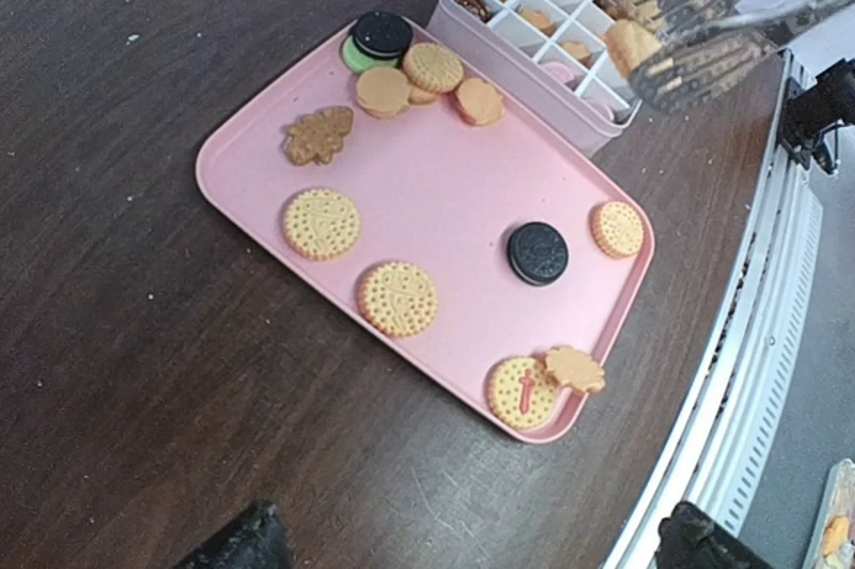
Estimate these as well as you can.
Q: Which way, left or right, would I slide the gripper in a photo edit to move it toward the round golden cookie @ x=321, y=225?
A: left
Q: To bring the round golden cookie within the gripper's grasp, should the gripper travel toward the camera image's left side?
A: yes
